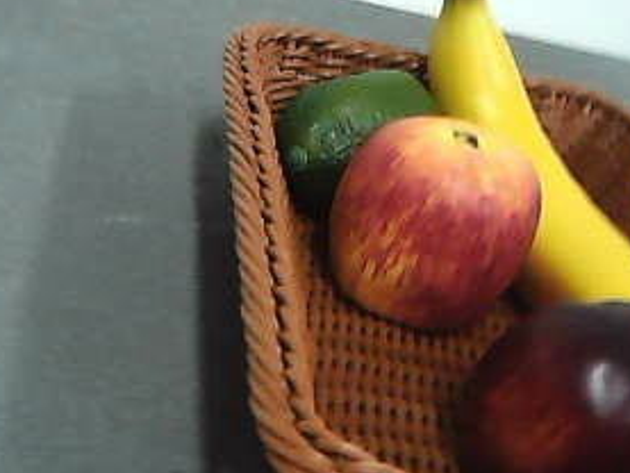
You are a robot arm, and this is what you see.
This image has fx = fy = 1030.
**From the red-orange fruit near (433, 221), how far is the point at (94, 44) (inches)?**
10.8

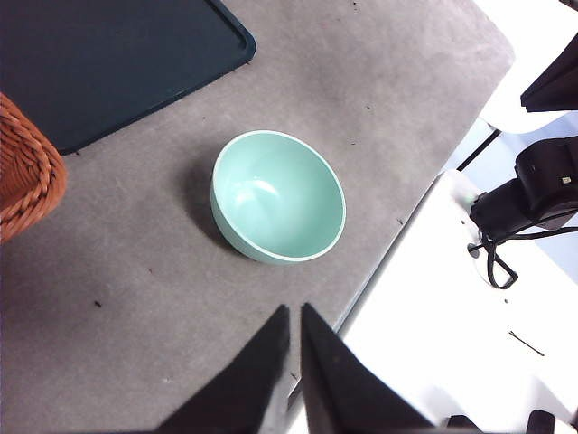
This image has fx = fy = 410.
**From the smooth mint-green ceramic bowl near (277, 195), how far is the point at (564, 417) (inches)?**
16.2

